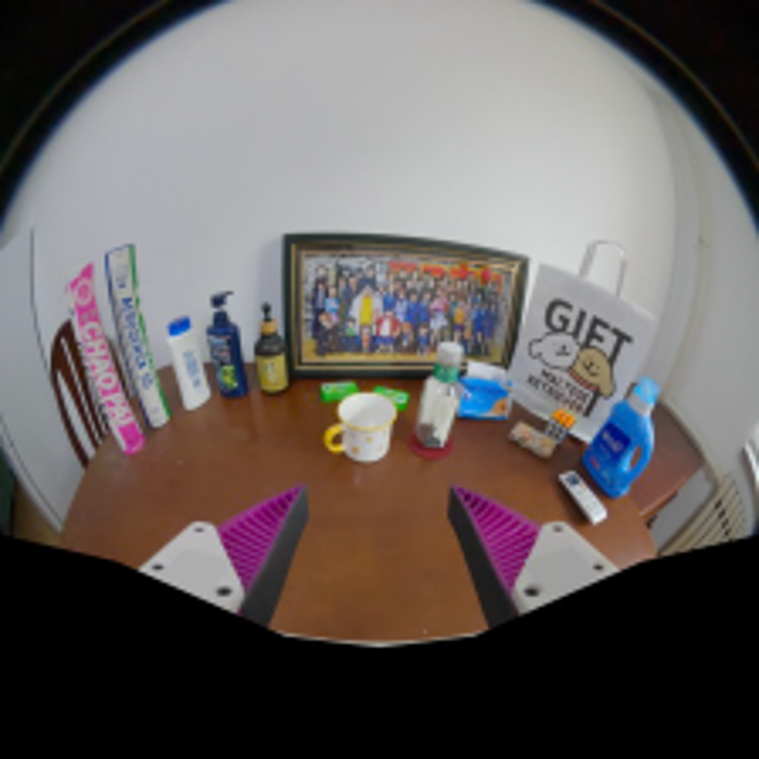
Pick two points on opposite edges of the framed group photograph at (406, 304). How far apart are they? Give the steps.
Physical size ≈ 32.6 cm
Opposite edges: (406, 238), (406, 374)
Size in the image = 374 − 238 = 136 px
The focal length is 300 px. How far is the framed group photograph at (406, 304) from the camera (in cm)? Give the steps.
Depth = focal length × physical size / size in the image = 300 × 32.6 / 136 = 71.9 cm
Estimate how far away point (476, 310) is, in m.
0.709
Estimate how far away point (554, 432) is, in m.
0.564
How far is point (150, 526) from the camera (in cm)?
31.4
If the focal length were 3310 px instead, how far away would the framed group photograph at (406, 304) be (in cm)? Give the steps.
Depth = focal length × physical size / size in the image = 3310 × 32.6 / 136 = 793.4 cm
